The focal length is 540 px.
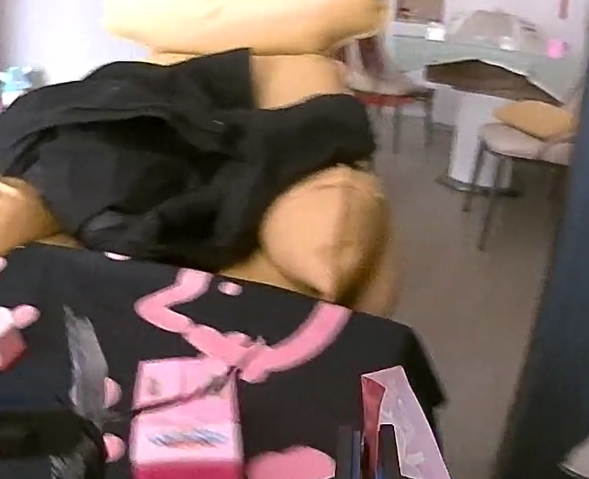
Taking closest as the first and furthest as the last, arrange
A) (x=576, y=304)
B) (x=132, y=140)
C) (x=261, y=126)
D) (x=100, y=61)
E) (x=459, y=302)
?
1. (x=576, y=304)
2. (x=261, y=126)
3. (x=132, y=140)
4. (x=459, y=302)
5. (x=100, y=61)

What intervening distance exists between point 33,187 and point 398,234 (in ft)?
5.507

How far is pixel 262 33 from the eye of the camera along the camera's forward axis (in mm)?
1078

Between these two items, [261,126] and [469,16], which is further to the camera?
[469,16]

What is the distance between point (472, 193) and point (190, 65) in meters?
1.861

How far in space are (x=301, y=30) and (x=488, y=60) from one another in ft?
4.702

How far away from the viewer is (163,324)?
1.789ft

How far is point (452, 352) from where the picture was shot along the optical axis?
147.2 centimetres

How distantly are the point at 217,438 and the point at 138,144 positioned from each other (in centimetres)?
55.0

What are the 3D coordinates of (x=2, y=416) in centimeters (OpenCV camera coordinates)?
(-10.1, 5.5, 15.6)

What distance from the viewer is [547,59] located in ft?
6.851

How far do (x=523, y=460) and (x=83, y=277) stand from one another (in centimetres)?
53.1

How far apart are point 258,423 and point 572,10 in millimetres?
4234

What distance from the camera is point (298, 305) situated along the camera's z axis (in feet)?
1.956

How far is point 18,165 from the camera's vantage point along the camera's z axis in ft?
2.555

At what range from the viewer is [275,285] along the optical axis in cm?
63.0

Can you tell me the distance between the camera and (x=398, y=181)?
2898mm

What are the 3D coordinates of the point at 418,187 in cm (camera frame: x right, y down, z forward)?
(65.0, -28.2, 280.6)

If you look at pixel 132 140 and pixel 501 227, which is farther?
pixel 501 227

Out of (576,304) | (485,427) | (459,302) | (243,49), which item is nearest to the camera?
(576,304)

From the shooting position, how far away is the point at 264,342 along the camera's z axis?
527 mm

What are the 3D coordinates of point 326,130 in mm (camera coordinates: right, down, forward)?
(39, -139, 675)

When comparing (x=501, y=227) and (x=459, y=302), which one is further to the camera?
(x=501, y=227)
